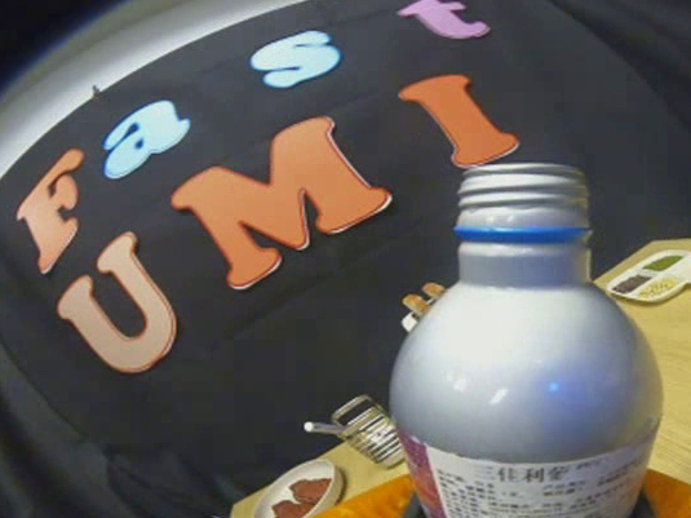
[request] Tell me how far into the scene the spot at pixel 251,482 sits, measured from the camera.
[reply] 70.6 cm
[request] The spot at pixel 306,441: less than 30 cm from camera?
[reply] no
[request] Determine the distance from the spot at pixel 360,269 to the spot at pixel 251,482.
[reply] 51.0 cm
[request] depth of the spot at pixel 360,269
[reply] 67.6 cm
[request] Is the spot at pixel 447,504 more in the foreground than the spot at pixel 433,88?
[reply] yes
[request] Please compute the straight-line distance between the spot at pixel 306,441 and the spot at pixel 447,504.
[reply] 68.6 cm
